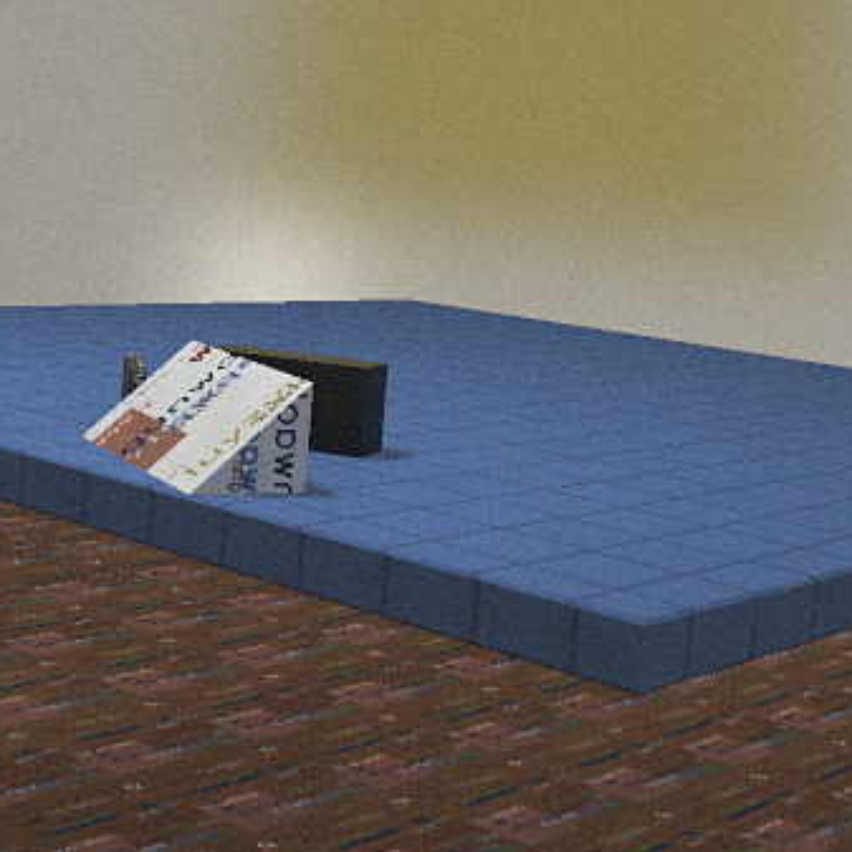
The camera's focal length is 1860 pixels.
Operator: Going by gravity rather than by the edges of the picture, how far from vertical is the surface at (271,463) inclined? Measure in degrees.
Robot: 0°
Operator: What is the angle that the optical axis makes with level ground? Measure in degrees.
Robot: 9°
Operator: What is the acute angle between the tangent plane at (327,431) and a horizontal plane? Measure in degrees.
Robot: 90°
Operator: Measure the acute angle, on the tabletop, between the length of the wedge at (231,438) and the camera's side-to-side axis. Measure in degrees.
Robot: 61°
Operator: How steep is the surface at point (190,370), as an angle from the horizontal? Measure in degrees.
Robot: 42°
